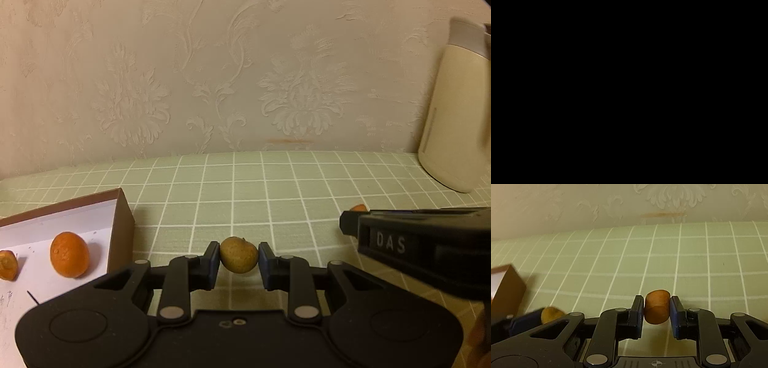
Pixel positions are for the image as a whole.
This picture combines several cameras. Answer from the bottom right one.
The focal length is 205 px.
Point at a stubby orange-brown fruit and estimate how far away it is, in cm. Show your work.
Pixel: (656, 306)
Edge pixels: (656, 324), (658, 289)
Apparent size = sqrt((658 - 656)^2 + (324 - 289)^2) = 35 px
Physical size: about 2.3 cm
Distance from the camera = focal length * physical size / apparent size = 205 * 2.3 / 35 = 13.5 cm
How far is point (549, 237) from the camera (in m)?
0.350
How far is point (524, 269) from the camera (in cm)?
28.8
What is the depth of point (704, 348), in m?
0.064
